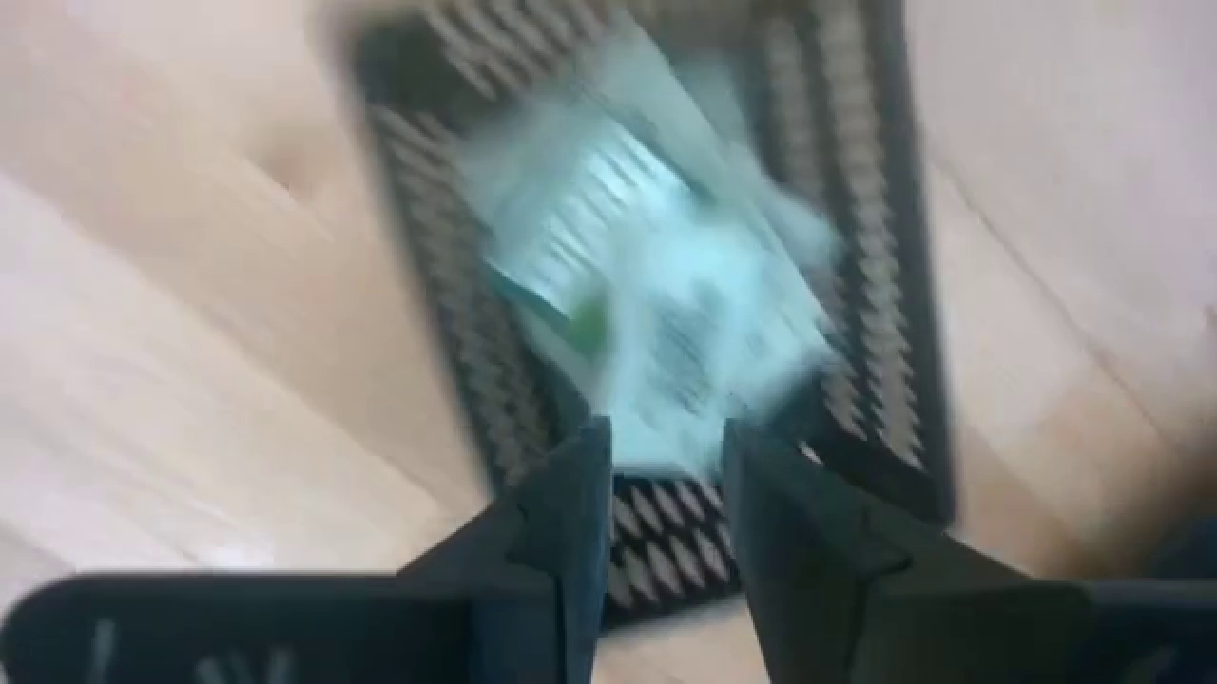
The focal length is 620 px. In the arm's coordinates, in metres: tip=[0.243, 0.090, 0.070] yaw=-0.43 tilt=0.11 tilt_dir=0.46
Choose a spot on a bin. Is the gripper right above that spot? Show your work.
Bin: pixel (894, 247)
Going straight down, the gripper lands at: (636, 366)
Error right in the picture: about 0.060 m
Error up in the picture: about 0.030 m
Picture right, in the arm's axes = (cos(yaw), sin(yaw)) = (cos(-0.43), sin(-0.43)) = (0.909, -0.417)
Picture up, in the arm's axes = (-sin(yaw), cos(yaw)) = (0.417, 0.909)
Move = error right * picture right + error up * picture up = 0.060 * (0.909, -0.417) + 0.030 * (0.417, 0.909) = (0.067, 0.002) m
Target = tip + move = (0.243, 0.090) + (0.067, 0.002) = (0.310, 0.092) m
Length of the move = sqrt(0.067^2 + 0.002^2) = 0.067 m
Lined up (within 0.02 m)? 0.067 >= 0.02, so no
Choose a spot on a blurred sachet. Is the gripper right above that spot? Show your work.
Blurred sachet: pixel (647, 266)
Going straight down, the gripper lands at: (636, 366)
Error right in the picture: about 0.003 m
Error up in the picture: about 0.025 m
Picture right, in the arm's axes = (cos(yaw), sin(yaw)) = (cos(-0.43), sin(-0.43)) = (0.909, -0.417)
Picture up, in the arm's axes = (-sin(yaw), cos(yaw)) = (0.417, 0.909)
Move = error right * picture right + error up * picture up = 0.003 * (0.909, -0.417) + 0.025 * (0.417, 0.909) = (0.013, 0.021) m
Target = tip + move = (0.243, 0.090) + (0.013, 0.021) = (0.256, 0.111) m
Length of the move = sqrt(0.013^2 + 0.021^2) = 0.025 m
Lined up (within 0.02 m)? 0.025 >= 0.02, so no
